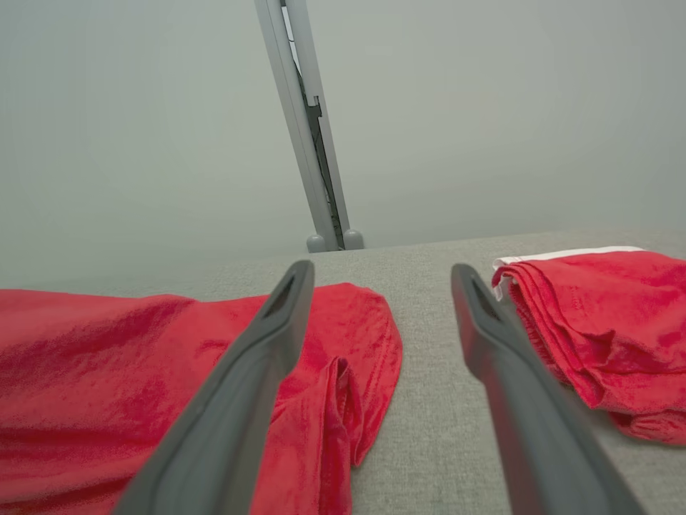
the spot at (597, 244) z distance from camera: 34.4 centimetres
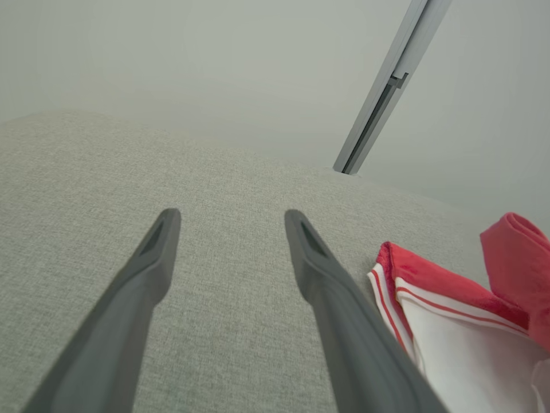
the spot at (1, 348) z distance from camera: 12.9 centimetres
